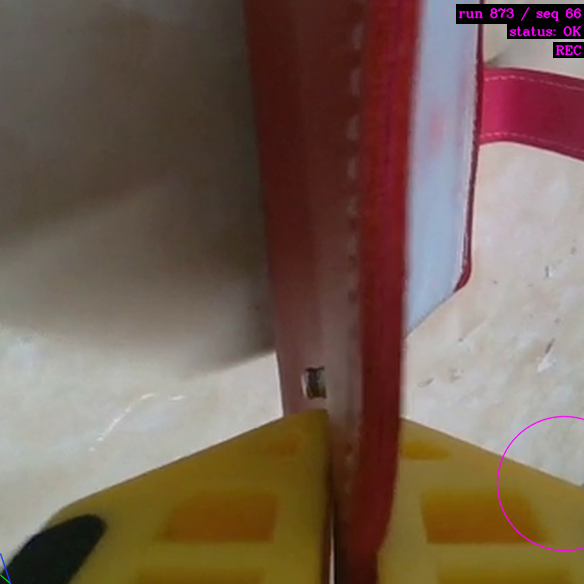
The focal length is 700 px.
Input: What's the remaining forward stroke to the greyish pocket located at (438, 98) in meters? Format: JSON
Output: {"result_m": 0.075}
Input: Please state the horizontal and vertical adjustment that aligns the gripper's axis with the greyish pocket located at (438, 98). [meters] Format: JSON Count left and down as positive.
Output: {"left_m": -0.018, "down_m": -0.024}
